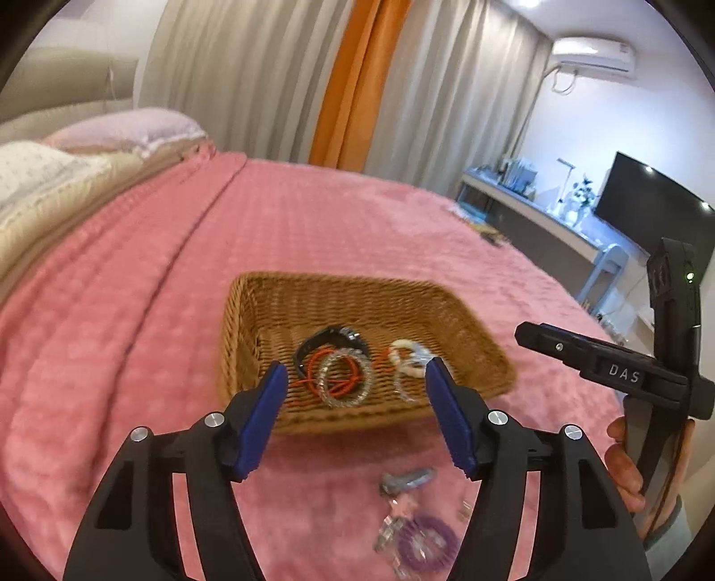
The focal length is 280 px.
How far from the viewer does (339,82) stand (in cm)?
146.0

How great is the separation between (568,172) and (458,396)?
7.716 feet

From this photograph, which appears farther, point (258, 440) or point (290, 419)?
point (290, 419)

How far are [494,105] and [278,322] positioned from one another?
252.6 centimetres

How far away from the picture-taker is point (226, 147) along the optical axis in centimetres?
153.4

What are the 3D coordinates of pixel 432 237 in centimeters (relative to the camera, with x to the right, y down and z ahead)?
(21.4, -16.6, 74.7)

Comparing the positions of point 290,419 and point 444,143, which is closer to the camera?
point 290,419

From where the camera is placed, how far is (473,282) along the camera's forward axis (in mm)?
560

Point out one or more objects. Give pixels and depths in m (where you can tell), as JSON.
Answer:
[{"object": "purple coil bracelet", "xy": [426, 547]}, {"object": "cream bead bracelet", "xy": [404, 352]}, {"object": "monitor", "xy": [644, 214]}, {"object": "clear bead bracelet", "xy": [346, 380]}, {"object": "wicker basket", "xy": [312, 294], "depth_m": 0.318}, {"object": "black watch", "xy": [330, 339], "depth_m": 0.255}]

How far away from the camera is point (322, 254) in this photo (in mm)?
492

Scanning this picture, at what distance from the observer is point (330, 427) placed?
16.9 centimetres

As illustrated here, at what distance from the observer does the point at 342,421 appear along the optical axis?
0.572ft

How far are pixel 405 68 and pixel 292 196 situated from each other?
1.644 m

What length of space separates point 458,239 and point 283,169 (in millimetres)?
769

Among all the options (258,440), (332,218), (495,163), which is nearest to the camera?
(258,440)

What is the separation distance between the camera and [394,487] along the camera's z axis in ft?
0.595

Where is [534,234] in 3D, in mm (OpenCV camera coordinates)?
(1305, -452, 1691)

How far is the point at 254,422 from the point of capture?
0.079 metres
